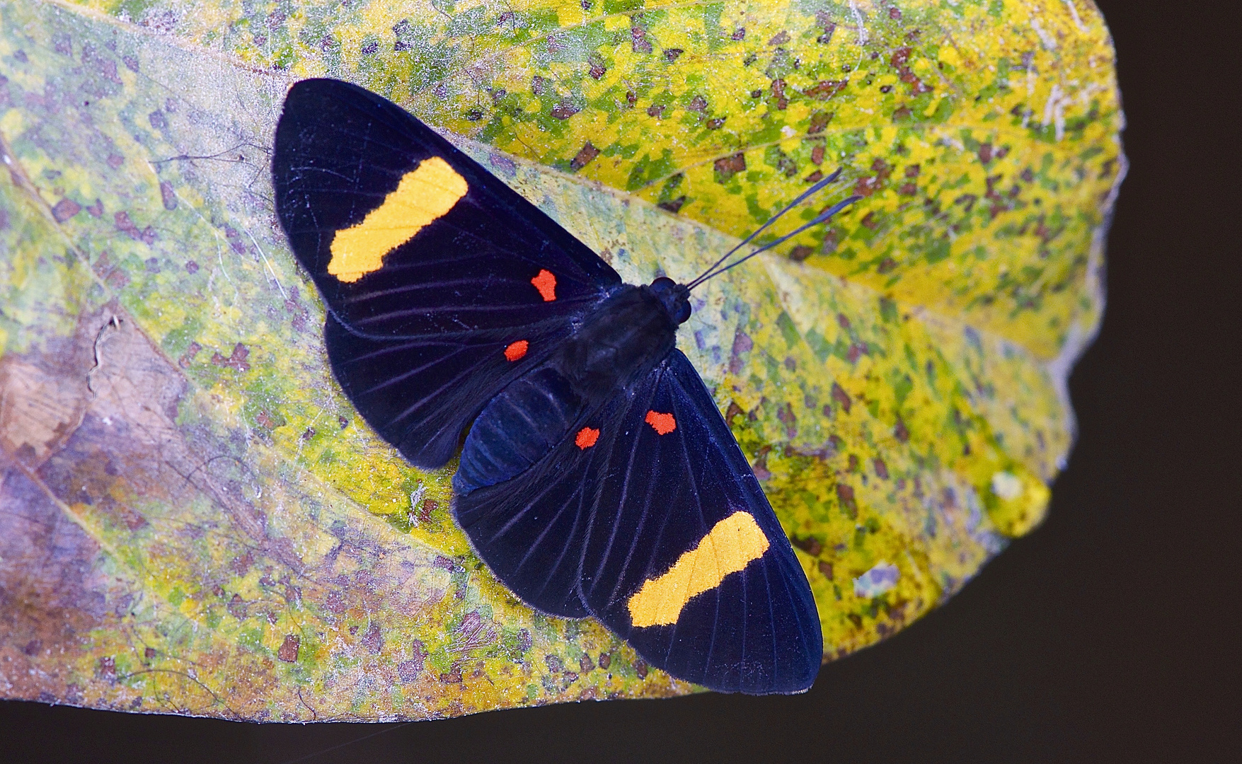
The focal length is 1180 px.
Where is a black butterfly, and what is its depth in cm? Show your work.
Position in the image: (541, 397)
Endpoints: (287, 100), (799, 691)
Span in the image = sqrt((799 - 287)**2 + (691 - 100)**2) = 782 px
Real span ~ 3.9 cm
Depth = focal length * real span / span in the image = 1180 * 3.9 / 782 = 5.9 cm
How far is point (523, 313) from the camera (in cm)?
6.0
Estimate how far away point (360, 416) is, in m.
0.06
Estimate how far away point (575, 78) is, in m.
0.06
